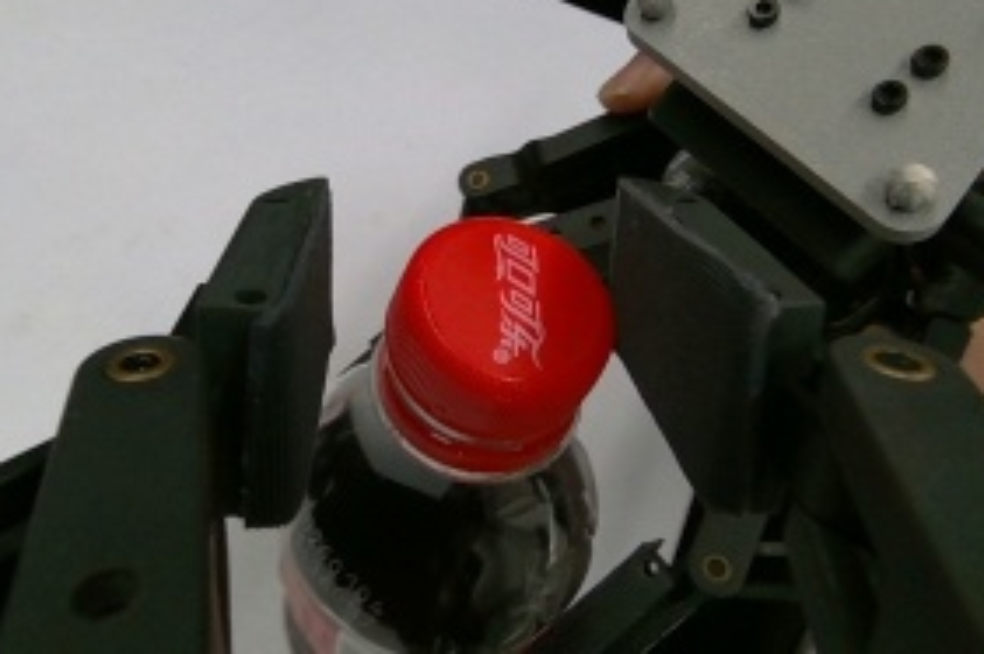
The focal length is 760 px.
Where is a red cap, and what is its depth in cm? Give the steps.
Position in the image: (502, 340)
Endpoints: (433, 465), (546, 232)
Size in the image = √((546 - 433)² + (465 - 232)²) = 259 px
Actual size ≈ 3.9 cm
Depth = focal length × actual size / size in the image = 760 × 3.9 / 259 = 11.4 cm
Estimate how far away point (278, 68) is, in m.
0.441
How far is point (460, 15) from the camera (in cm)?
49.7
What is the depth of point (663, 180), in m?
0.173
